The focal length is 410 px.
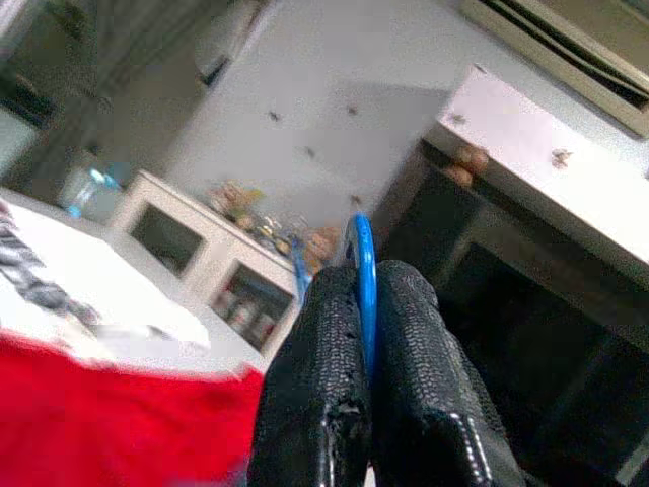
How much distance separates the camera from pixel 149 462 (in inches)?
15.23

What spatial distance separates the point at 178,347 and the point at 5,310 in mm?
287

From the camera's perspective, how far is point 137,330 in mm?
698

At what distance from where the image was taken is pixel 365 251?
0.085m

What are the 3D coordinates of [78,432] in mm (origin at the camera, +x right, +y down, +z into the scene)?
(-227, 179, 373)

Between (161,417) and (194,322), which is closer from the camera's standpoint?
(161,417)

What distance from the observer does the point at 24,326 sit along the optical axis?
1.675 ft

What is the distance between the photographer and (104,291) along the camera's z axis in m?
0.729

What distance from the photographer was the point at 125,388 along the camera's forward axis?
18.92 inches

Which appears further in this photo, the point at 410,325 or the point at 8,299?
the point at 8,299

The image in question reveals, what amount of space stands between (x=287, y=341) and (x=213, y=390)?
1.787 feet

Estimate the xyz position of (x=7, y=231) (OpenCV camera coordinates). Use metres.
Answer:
(-0.548, -0.011, 0.698)

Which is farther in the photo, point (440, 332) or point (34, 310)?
point (34, 310)

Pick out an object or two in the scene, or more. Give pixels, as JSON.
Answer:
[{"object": "thin blue hanger", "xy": [363, 271]}]

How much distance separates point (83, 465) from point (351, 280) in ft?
1.232

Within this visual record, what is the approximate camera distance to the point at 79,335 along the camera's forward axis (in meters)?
0.572

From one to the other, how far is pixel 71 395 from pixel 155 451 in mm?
106

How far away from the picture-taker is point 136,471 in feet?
1.199
